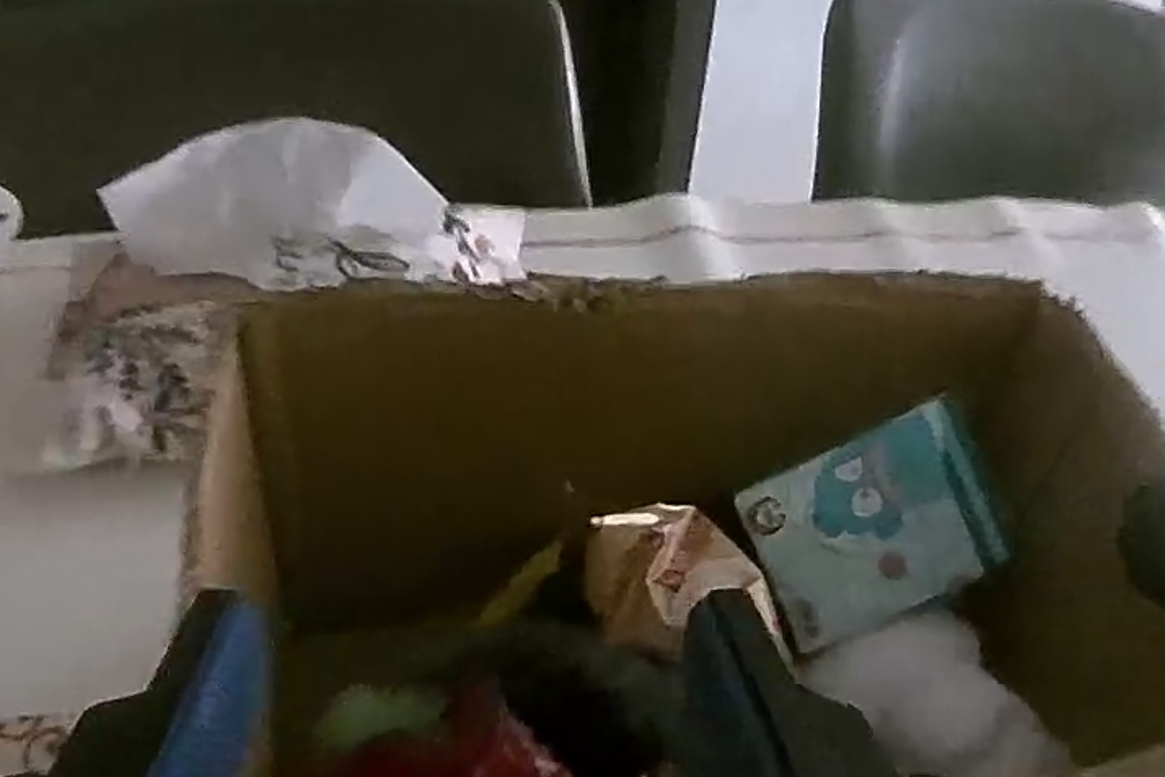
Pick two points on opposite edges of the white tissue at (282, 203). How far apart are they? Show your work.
True size ≈ 12.9 cm
Opposite edges: (108, 210), (444, 197)
Size in pixels = √((444 − 108)² + (210 − 197)²) = 336 px
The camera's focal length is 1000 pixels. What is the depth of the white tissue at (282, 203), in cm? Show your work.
Distance = focal length × true size / size in pixels = 1000 × 12.9 / 336 = 38.4 cm
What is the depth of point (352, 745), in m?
0.231
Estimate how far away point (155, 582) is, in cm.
35.3
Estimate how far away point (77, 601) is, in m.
0.345
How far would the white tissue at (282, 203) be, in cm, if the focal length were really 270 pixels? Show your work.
Distance = focal length × true size / size in pixels = 270 × 12.9 / 336 = 10.4 cm
